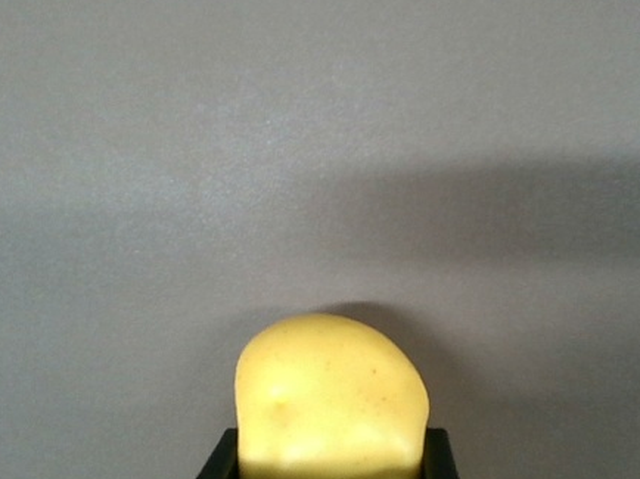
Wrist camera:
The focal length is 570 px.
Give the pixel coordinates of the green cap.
I don't see a green cap.
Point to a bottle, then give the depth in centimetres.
I can't answer that: there isn't a bottle in the photo.
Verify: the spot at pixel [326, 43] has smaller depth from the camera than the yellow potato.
No.
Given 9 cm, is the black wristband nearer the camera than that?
I can't spot any black wristband.
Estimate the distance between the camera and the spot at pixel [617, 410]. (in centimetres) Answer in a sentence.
Looking through the camera, the spot at pixel [617, 410] is about 15.6 cm away.
